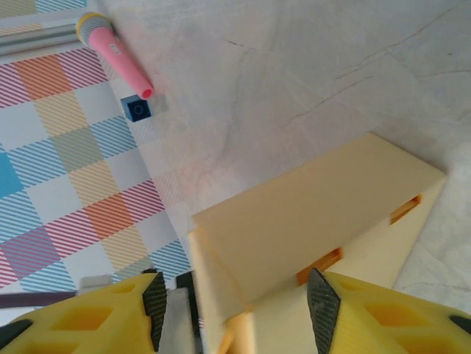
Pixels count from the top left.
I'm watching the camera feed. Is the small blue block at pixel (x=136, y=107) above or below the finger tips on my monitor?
above
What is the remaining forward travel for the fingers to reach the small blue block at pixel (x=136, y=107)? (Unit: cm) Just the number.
38.1
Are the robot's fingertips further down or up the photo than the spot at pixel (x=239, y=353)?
up
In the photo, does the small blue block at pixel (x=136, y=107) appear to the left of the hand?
yes
